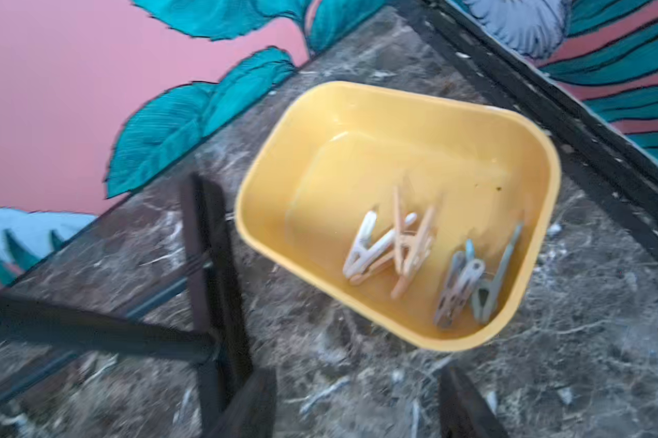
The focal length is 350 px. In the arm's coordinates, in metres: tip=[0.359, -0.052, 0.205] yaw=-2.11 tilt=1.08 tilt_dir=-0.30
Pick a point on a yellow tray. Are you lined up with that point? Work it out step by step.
Yellow tray: pixel (356, 140)
Spot straight below the gripper: (465, 403)
Error right in the image ≈ -0.073 m
Error up in the image ≈ 0.222 m
Image right, in the arm's axes = (cos(yaw), sin(yaw)) = (cos(-2.11), sin(-2.11)) = (-0.513, -0.858)
Image up, in the arm's axes = (-sin(yaw), cos(yaw)) = (0.858, -0.513)
Move = error right × image right + error up × image up = -0.073 × (-0.513, -0.858) + 0.222 × (0.858, -0.513) = (0.228, -0.051) m
Goal = tip + move = (0.359, -0.052) + (0.228, -0.051) = (0.587, -0.103) m
Length of the move = √(0.228² + (-0.051)²) = 0.234 m
Lined up (within 0.02 m)? 0.234 ≥ 0.02, so no
